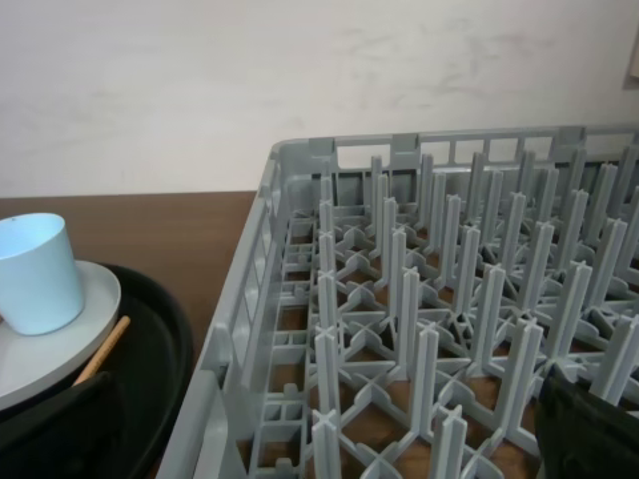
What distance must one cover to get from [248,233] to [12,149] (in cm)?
53.7

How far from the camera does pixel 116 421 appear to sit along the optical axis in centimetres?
9.4

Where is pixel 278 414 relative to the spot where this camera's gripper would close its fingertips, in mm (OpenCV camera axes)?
(-28, 80, 187)

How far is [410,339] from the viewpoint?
288mm

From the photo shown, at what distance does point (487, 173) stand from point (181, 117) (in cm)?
40.3

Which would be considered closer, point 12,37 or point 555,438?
point 555,438

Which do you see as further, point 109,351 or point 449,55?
point 449,55

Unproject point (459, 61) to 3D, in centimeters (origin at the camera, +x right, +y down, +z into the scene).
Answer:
(17.6, -22.2, 53.3)

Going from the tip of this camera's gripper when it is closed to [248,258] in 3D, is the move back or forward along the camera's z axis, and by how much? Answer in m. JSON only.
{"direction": "forward", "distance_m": 0.180}

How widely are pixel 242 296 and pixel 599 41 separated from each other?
54.0cm

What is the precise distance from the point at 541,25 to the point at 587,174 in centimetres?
19.5

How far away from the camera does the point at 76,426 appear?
3.11 inches

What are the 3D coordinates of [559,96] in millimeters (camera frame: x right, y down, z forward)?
(311, -185, 548)

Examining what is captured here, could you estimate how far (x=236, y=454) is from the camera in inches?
9.06

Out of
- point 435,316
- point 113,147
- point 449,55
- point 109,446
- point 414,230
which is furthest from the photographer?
point 113,147

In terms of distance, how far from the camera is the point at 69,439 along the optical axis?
7.8cm

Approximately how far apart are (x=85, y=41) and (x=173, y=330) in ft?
1.375

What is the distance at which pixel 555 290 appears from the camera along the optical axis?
1.165 feet

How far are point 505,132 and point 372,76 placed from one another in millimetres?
183

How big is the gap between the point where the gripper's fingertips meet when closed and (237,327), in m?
0.150

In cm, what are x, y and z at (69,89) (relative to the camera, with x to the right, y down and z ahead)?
(-33.6, -20.2, 58.3)

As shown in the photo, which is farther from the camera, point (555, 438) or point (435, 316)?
point (435, 316)

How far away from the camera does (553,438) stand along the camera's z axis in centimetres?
8.7

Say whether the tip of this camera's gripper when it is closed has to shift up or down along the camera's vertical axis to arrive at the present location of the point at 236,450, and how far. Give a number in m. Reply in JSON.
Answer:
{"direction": "down", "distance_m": 0.078}

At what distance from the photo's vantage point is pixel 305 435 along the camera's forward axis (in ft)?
0.850

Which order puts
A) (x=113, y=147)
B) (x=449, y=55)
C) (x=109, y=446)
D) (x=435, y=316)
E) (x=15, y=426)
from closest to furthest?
(x=15, y=426) → (x=109, y=446) → (x=435, y=316) → (x=449, y=55) → (x=113, y=147)

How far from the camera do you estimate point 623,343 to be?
0.744ft
